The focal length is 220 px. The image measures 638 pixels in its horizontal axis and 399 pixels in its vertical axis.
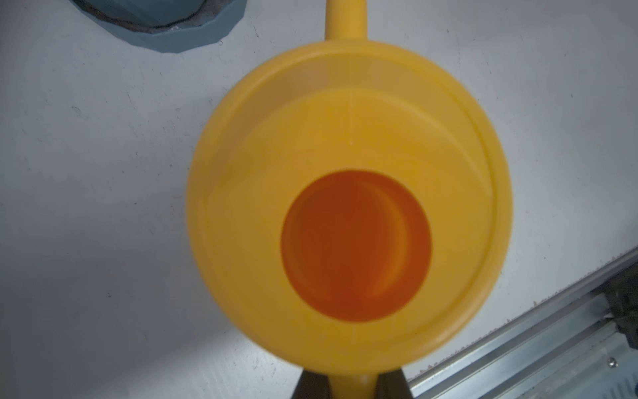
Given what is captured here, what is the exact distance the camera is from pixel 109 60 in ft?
0.558

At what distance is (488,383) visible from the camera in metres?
0.210

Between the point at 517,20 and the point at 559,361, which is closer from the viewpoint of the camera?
the point at 559,361

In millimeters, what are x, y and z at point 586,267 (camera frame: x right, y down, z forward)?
(275, 60, 238)

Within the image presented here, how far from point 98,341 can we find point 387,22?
0.345m

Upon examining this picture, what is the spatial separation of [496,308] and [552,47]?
0.282m

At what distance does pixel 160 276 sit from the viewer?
0.545 ft

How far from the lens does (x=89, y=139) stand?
0.165 meters

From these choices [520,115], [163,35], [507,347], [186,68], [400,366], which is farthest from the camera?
[520,115]

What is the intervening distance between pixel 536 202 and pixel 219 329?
32.2 cm

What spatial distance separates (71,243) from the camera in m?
0.158

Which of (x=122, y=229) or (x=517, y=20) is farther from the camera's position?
(x=517, y=20)

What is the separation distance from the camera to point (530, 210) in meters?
0.233

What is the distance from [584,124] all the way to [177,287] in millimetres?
441

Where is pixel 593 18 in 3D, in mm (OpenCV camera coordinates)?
(318, -215, 269)

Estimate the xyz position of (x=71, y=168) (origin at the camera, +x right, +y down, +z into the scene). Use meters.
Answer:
(-0.188, -0.026, 0.162)

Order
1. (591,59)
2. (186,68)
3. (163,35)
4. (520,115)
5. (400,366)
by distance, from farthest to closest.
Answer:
1. (591,59)
2. (520,115)
3. (186,68)
4. (163,35)
5. (400,366)

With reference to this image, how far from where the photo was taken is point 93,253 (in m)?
0.160

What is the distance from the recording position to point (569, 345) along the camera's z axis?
8.86 inches

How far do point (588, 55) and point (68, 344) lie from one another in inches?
22.14

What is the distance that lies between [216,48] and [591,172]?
1.326 feet

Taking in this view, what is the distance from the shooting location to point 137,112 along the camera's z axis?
0.561 feet

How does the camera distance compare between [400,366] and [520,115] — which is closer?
[400,366]
